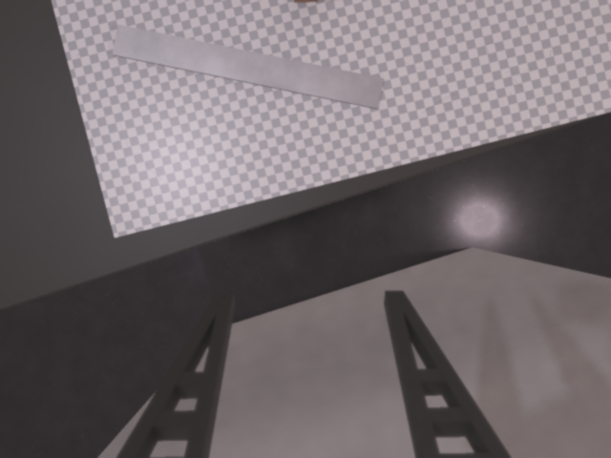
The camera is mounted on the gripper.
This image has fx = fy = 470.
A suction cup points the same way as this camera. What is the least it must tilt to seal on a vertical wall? 88 deg
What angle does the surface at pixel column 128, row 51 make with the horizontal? 0 deg
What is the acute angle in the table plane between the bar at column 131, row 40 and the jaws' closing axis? 13 deg
